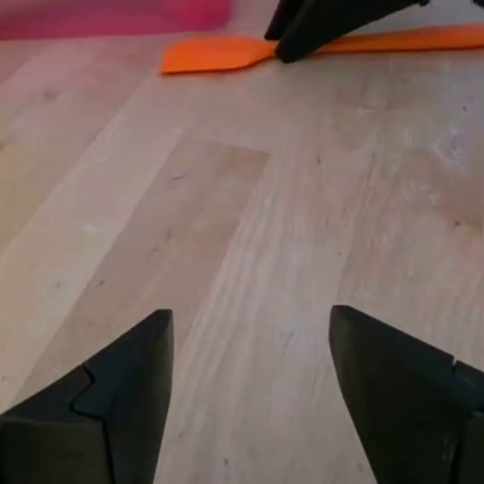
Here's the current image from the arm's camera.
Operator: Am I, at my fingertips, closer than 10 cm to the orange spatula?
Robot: no
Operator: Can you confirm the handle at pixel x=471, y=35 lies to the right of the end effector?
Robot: yes
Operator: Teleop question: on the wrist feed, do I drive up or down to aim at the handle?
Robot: up
